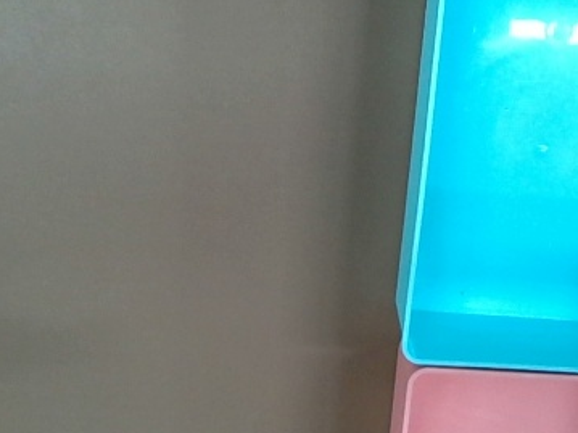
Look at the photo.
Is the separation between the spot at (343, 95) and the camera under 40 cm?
no
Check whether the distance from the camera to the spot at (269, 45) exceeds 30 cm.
yes
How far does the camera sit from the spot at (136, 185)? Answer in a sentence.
The camera sees the spot at (136, 185) at a depth of 54.1 cm.
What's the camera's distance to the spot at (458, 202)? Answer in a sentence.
The depth of the spot at (458, 202) is 53.6 cm.
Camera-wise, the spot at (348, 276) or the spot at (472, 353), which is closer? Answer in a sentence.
Comparing how far the spot at (348, 276) and the spot at (472, 353) are from the camera, the nearer is the spot at (472, 353).
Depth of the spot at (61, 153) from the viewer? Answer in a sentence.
Seen from the camera, the spot at (61, 153) lies at a depth of 53.8 cm.
